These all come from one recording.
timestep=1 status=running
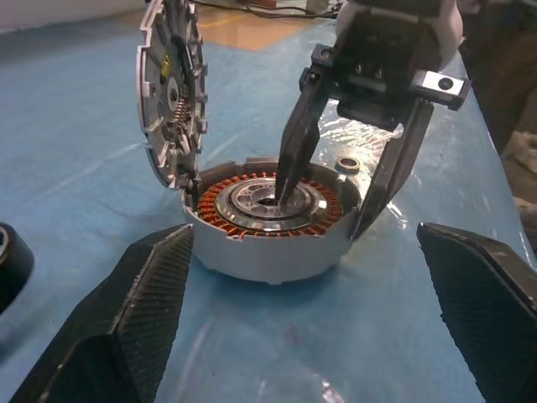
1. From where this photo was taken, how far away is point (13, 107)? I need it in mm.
315
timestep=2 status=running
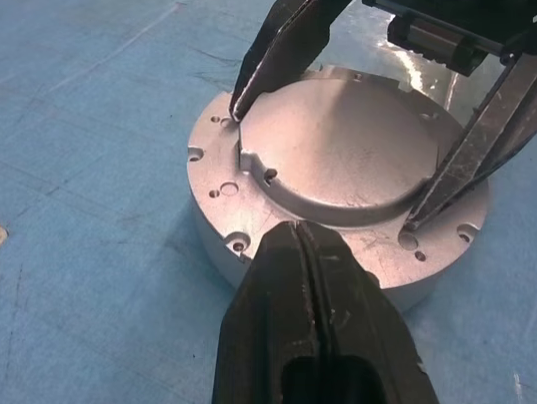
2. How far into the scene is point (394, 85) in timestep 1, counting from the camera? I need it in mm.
159
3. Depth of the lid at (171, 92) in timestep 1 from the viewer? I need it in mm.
147
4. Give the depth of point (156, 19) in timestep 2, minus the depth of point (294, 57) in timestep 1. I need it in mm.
-306
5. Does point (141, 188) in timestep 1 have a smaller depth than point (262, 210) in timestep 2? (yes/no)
no
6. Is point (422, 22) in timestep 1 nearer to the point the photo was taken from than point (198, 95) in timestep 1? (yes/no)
yes
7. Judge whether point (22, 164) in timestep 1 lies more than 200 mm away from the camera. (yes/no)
yes
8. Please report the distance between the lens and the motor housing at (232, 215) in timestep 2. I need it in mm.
115
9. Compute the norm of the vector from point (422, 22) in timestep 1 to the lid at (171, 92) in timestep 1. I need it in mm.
117
